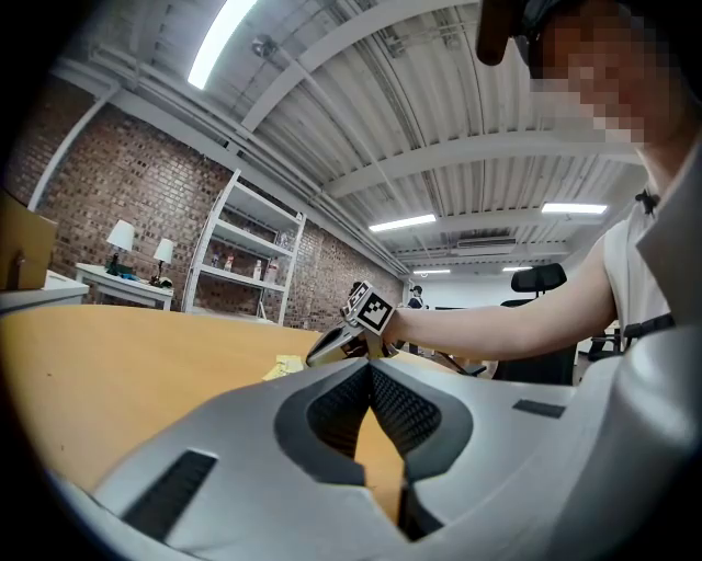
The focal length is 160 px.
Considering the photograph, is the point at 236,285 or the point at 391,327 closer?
the point at 391,327

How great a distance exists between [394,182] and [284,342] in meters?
2.771

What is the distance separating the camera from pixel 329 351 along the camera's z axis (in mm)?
270

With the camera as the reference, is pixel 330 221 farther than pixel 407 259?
No

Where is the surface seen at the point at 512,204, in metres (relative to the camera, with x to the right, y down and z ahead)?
(2.730, -1.320, 2.329)

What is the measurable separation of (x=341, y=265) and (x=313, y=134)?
7.900 feet

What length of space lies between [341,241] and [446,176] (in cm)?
233.1

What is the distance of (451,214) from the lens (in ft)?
10.048

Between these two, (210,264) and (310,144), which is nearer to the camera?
(210,264)

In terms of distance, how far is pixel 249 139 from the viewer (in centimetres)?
144.5

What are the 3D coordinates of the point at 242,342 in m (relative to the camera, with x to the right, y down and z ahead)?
(-0.316, 0.174, 0.357)

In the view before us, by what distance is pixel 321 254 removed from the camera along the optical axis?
3017 mm

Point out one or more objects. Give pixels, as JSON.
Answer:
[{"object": "packet", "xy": [283, 366]}]

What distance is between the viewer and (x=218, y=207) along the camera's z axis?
1.094 metres

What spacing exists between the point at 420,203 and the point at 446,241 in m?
1.776

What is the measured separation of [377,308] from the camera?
0.280 meters

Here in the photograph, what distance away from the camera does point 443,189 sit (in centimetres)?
246.0

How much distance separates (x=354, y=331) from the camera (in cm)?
28.0
